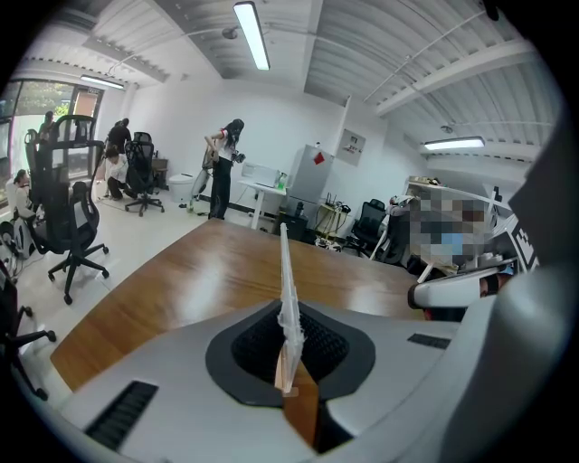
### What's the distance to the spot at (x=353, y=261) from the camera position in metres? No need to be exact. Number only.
0.5

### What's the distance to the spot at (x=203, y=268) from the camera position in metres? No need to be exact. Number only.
0.3

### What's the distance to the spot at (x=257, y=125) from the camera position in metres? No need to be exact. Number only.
2.3

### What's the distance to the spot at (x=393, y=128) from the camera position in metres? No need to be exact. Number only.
2.1

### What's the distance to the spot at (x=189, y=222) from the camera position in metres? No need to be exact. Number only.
1.8

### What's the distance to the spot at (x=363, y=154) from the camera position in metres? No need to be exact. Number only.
2.3

